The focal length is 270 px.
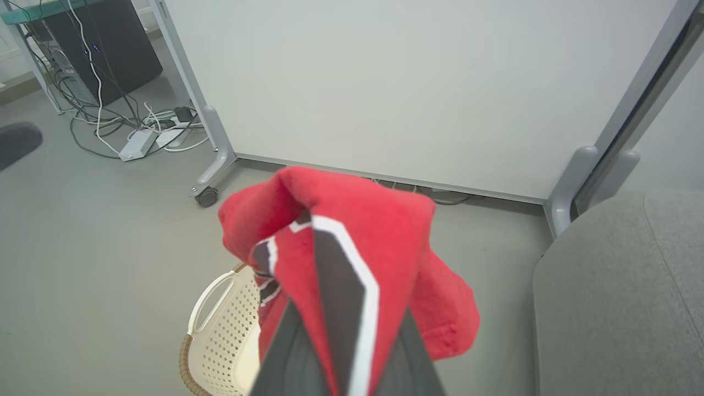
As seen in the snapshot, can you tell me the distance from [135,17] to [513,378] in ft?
7.269

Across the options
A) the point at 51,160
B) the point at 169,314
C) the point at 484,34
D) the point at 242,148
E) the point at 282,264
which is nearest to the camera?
the point at 282,264

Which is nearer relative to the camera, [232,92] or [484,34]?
[484,34]

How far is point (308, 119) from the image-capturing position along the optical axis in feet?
2.297

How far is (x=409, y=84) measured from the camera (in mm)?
559

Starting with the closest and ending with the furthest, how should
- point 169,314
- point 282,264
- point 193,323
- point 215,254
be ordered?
point 282,264
point 193,323
point 169,314
point 215,254

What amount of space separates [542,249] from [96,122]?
6.211ft

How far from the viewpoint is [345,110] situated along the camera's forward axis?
648 millimetres

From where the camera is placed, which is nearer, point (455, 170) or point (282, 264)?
point (282, 264)

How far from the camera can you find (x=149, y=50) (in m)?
1.582

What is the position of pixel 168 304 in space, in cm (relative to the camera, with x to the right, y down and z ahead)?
(-41.3, 24.8, 59.9)

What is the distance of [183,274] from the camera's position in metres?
0.654

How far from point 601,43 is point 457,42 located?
0.745ft

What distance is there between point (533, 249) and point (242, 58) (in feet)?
2.753

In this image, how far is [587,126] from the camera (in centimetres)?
50.7

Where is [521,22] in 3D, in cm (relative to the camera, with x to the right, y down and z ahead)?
(28.3, -28.8, 43.1)

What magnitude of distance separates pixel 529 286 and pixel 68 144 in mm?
1815

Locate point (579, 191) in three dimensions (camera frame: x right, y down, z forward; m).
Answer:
(0.536, -0.011, 0.609)

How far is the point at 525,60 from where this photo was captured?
1.527ft

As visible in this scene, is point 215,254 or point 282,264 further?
point 215,254

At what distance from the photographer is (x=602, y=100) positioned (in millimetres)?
469

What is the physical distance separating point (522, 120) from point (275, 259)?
2.029ft

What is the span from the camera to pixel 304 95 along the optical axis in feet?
2.147
